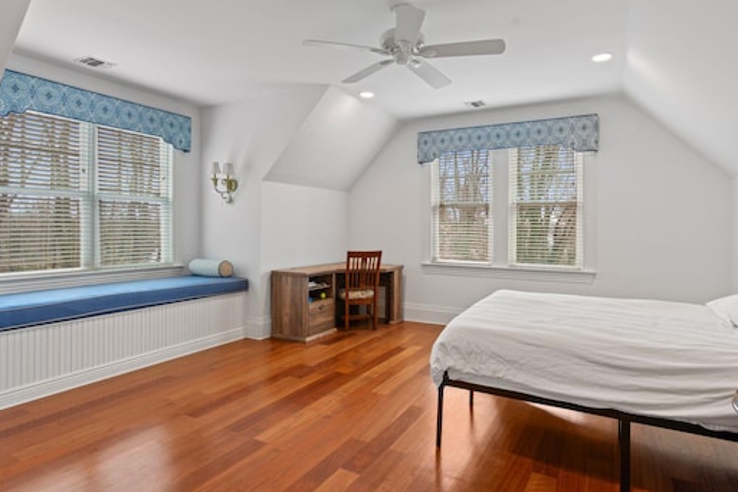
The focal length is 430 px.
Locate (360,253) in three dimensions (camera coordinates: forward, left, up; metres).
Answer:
(5.06, 0.10, -0.09)

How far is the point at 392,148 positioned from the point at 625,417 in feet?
14.5

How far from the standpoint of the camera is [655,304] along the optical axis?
320cm

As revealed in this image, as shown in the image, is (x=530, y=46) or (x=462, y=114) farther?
(x=462, y=114)

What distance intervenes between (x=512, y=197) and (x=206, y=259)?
11.9ft

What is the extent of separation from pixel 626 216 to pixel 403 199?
2.59m

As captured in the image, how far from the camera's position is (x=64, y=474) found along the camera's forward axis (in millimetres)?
2216

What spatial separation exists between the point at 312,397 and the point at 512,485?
5.09ft

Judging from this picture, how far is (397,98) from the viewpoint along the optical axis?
468 centimetres

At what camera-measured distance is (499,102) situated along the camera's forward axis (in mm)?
4777

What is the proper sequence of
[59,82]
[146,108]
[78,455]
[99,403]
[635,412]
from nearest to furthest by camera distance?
[635,412] → [78,455] → [99,403] → [59,82] → [146,108]

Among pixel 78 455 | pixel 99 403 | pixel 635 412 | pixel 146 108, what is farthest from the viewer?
pixel 146 108

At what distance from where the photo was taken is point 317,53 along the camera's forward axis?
3.49 metres

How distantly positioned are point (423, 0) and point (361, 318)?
3.60m

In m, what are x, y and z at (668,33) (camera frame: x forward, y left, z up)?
(2.55, -1.79, 1.27)

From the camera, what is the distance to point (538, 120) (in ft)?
15.8

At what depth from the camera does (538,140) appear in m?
4.81

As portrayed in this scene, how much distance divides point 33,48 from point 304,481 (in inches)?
147

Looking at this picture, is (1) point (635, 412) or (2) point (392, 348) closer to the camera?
(1) point (635, 412)

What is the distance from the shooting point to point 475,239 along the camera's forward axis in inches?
210

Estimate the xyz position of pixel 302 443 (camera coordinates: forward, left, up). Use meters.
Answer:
(2.51, 0.38, -1.13)

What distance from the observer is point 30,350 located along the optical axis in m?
3.18
